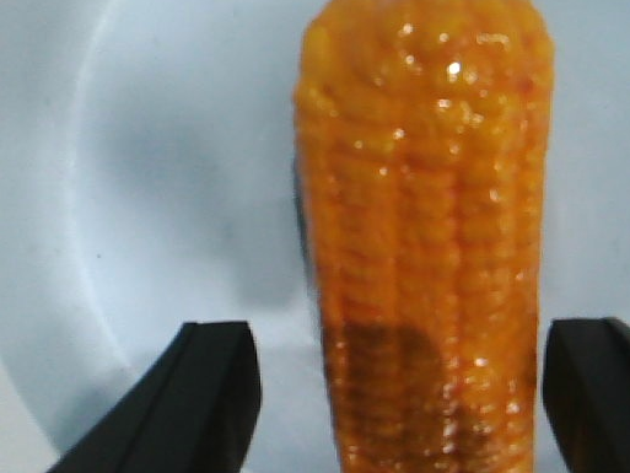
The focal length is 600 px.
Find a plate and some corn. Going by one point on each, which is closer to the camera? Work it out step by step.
Plate: pixel (149, 43), depth ≈ 13.2 cm
Corn: pixel (424, 89), depth ≈ 9.0 cm
Comparison: 9.0 < 13.2
Closer to the camera: corn
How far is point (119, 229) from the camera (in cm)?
14.2
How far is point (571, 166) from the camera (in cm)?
13.2
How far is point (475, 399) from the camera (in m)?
0.11
